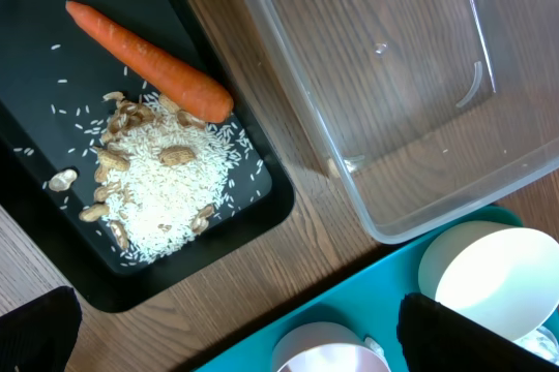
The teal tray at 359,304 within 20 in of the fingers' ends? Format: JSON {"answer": true}
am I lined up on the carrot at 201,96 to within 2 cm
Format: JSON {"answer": false}
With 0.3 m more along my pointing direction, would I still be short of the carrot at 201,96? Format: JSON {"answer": false}
